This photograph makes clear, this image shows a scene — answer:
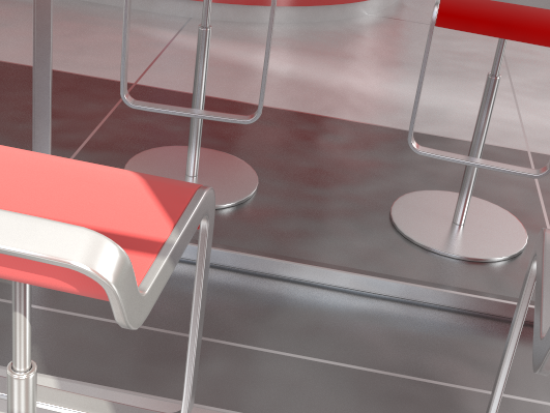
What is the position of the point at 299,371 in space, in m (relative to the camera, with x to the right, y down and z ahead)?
(0.06, 0.37, 2.08)

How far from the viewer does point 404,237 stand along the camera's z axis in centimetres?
269

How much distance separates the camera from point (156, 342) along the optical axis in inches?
82.9

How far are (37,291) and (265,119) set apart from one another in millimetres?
1347

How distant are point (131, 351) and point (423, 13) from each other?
11.0 feet

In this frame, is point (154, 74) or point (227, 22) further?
point (227, 22)

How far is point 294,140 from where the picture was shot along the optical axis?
126 inches

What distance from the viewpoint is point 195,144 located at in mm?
2786

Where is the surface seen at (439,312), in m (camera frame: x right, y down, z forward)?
(0.42, 0.27, 2.36)

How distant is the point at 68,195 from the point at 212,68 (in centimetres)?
267

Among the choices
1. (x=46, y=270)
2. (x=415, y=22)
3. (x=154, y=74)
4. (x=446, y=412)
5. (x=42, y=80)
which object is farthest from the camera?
(x=415, y=22)

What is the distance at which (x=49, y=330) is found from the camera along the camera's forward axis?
6.88ft

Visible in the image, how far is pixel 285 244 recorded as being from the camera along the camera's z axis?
101 inches

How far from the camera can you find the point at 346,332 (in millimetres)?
2231

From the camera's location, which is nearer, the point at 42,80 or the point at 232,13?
the point at 42,80

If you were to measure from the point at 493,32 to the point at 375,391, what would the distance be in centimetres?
96

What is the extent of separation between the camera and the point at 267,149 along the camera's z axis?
3113 mm

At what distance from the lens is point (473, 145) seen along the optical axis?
2655mm

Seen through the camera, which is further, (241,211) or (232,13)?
(232,13)

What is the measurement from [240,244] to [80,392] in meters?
0.79

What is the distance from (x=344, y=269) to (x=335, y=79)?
5.15ft

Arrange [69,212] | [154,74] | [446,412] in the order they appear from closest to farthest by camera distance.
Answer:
[69,212], [446,412], [154,74]

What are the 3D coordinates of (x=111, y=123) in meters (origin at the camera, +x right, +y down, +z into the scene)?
(-0.56, -0.28, 3.14)
